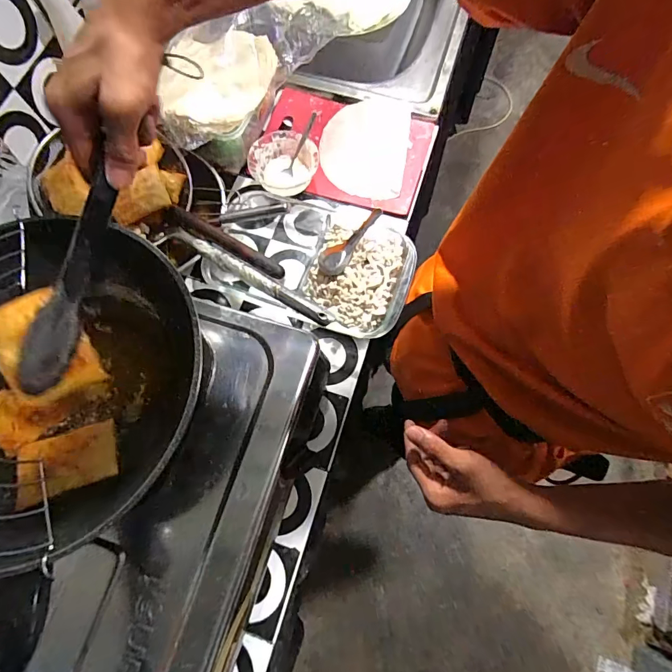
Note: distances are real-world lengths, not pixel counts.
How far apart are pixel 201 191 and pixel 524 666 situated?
1.368 meters

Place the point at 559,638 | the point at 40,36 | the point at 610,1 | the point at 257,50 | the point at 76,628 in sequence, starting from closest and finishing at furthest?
1. the point at 610,1
2. the point at 76,628
3. the point at 40,36
4. the point at 257,50
5. the point at 559,638

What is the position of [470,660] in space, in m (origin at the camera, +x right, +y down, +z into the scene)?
(0.356, 0.854, 1.144)

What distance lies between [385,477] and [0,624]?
107.6cm

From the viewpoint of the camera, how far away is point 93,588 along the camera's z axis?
46.6cm

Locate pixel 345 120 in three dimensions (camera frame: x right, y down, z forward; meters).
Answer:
(0.016, -0.376, 0.708)

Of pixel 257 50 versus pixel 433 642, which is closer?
pixel 257 50

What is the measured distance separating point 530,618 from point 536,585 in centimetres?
8.1

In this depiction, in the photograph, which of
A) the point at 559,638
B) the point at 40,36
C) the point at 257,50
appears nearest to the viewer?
the point at 40,36

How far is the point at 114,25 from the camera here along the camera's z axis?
0.247m

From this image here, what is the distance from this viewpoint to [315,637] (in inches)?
45.54

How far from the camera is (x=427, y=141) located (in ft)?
2.251

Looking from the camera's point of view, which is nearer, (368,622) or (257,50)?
(257,50)

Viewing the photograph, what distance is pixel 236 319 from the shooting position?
48.7cm

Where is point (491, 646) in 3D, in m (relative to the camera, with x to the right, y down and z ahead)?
(0.411, 0.815, 1.141)

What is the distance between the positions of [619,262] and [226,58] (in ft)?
1.855

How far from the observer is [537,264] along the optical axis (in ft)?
1.132

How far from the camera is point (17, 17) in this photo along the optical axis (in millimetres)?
466

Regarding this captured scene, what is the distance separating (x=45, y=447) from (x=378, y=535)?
107.3cm

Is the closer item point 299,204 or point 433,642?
point 299,204

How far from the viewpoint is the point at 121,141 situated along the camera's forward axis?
0.278 m

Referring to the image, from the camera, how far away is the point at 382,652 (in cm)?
117.4

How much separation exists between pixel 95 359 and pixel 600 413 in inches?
16.27
